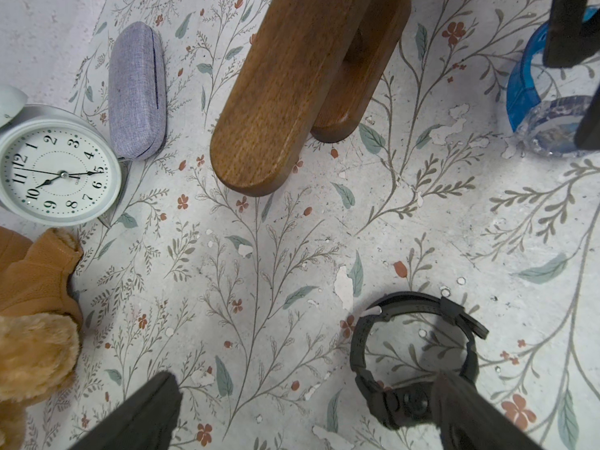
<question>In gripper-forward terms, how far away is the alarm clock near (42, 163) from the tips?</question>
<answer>195 millimeters</answer>
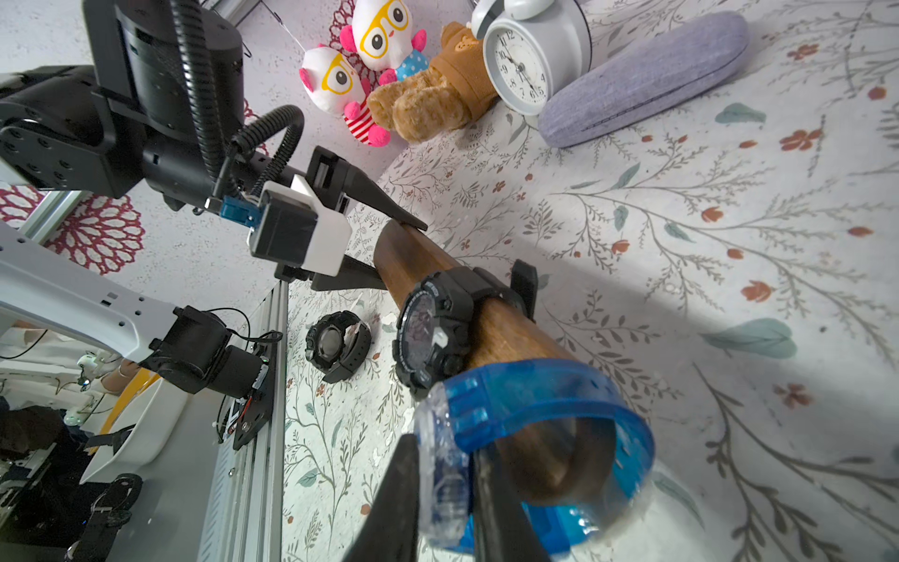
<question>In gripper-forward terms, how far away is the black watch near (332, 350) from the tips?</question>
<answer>239 millimeters</answer>
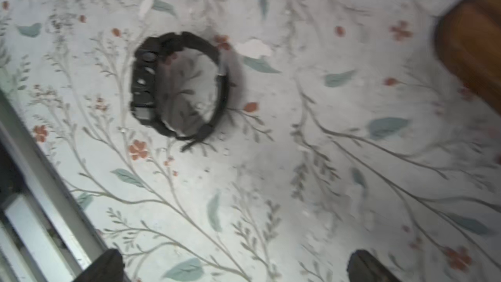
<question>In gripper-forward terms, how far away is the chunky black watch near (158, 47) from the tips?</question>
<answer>111 millimeters</answer>
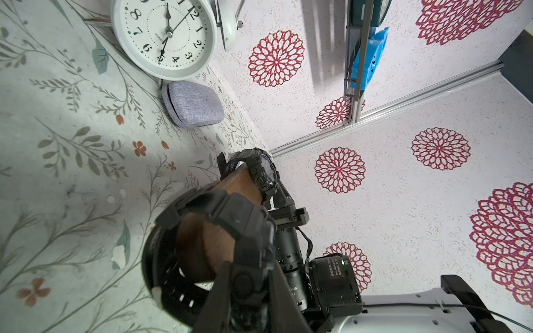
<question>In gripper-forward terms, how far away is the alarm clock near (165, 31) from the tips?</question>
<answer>173 millimeters</answer>
